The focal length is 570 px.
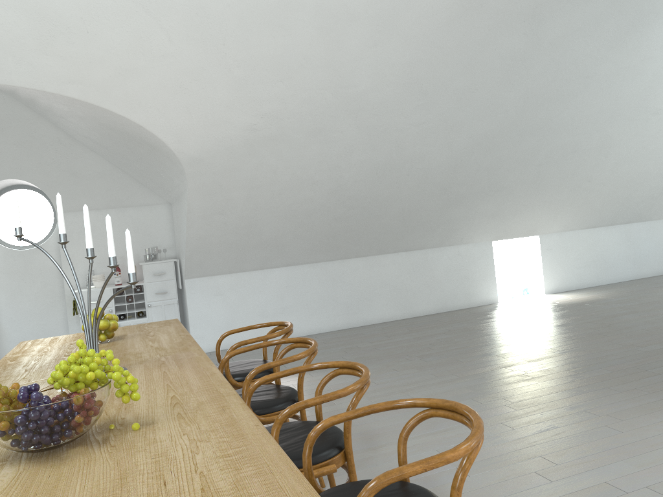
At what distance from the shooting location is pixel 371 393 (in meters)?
4.54

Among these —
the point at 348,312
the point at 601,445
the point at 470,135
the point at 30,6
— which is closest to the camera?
the point at 601,445

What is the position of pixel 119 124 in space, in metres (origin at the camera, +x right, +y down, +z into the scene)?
(-1.86, -0.94, 5.04)

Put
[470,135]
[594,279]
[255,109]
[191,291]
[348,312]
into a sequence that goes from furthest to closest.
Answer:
[594,279], [348,312], [191,291], [470,135], [255,109]

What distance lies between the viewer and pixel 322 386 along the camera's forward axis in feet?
8.53

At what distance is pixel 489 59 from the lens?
5438mm

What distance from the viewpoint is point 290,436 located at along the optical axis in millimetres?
2368

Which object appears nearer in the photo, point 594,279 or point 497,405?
point 497,405

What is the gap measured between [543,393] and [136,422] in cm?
325

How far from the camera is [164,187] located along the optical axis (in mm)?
6586

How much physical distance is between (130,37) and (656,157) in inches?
273

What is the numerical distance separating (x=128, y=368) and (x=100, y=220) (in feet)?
16.8

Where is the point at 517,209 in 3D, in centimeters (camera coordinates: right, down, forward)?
(255, -29, 786)

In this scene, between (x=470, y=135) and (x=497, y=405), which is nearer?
(x=497, y=405)

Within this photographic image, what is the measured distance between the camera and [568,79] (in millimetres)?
5992

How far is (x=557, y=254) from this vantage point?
8.75 m

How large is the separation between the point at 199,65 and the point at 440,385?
318cm

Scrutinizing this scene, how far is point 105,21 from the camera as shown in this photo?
13.3 ft

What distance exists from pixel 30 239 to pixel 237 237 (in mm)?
37156

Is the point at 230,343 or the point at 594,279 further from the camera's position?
the point at 594,279

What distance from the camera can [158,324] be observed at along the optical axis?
12.9ft

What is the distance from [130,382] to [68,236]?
6053 millimetres

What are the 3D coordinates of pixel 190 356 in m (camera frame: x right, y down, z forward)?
(-0.66, 0.59, 2.69)
